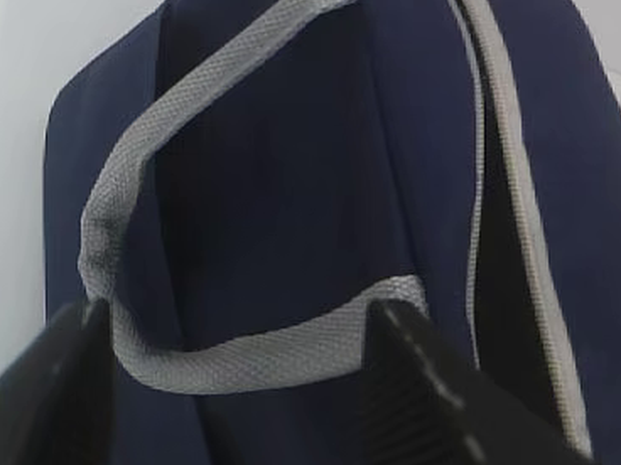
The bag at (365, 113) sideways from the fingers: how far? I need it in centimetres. right 3.5 centimetres
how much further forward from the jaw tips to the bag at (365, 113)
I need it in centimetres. 11.5 centimetres
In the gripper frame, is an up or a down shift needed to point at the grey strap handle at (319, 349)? down
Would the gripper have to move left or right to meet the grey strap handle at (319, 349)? right
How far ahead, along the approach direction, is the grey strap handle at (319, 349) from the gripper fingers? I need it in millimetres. 84 millimetres
